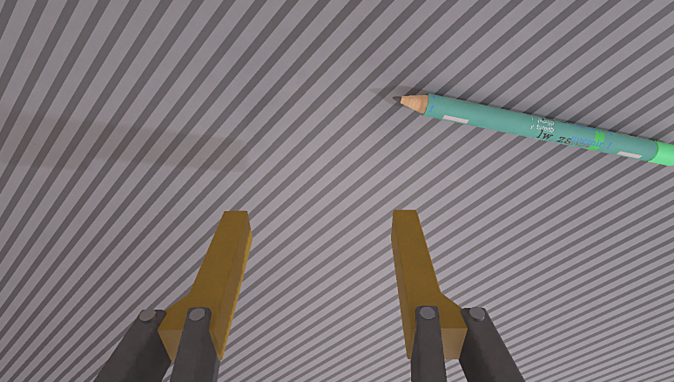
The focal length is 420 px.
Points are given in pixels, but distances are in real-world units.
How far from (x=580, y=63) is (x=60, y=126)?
0.232 metres

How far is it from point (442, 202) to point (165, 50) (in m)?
0.147

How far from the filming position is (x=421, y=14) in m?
0.162

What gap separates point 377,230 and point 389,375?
0.485 ft

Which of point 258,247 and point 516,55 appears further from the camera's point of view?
point 258,247

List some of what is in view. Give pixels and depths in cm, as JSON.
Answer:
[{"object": "pen", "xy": [542, 128], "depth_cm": 17.9}]

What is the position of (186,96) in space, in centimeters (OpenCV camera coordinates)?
(-6.6, -4.2, 18.6)

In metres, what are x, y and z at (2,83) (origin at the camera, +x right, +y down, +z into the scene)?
(-0.146, -0.047, 0.186)

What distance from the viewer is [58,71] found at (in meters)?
0.182

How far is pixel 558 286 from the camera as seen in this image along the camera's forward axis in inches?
9.88

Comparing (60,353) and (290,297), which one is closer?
(290,297)

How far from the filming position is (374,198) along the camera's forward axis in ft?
0.709

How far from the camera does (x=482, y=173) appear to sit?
0.205m

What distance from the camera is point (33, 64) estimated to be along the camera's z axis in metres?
0.180

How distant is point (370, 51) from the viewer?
6.74 inches

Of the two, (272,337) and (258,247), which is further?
(272,337)

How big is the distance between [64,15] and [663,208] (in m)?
0.290

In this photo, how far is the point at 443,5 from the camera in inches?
6.29
